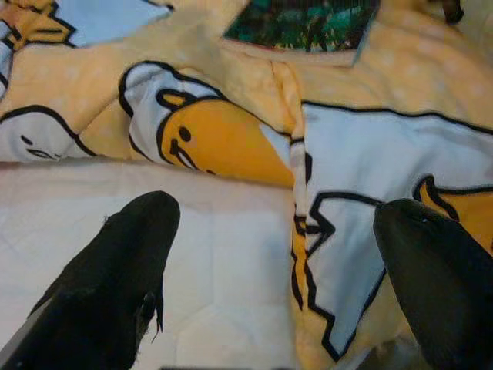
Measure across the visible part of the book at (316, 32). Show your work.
Actual span ≈ 13.8 cm
Edge pixels: (224, 32), (366, 32)
Apparent span = 366 − 224 = 142 px
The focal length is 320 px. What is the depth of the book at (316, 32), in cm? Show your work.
Depth = focal length × actual span ÷ apparent span = 320 × 13.8 ÷ 142 = 31.1 cm
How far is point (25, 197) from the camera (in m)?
0.31
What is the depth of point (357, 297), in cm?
23.1
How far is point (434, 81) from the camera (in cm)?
25.5
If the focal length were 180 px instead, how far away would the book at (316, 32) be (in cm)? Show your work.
Depth = focal length × actual span ÷ apparent span = 180 × 13.8 ÷ 142 = 17.5 cm
